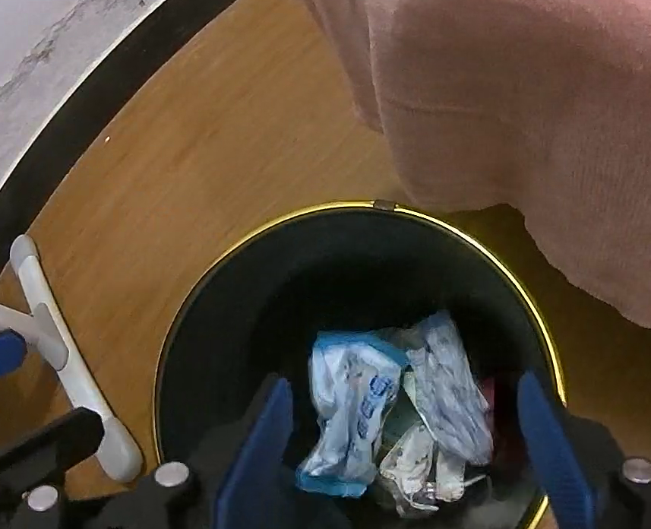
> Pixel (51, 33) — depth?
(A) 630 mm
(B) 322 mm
(A)
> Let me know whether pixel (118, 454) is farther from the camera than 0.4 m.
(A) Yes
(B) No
(A)
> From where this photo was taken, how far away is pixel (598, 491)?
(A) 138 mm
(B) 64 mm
(B)
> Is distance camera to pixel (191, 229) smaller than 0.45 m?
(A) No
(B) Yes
(A)
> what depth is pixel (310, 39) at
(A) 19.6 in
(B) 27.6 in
(B)
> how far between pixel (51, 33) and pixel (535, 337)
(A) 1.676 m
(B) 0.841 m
(B)
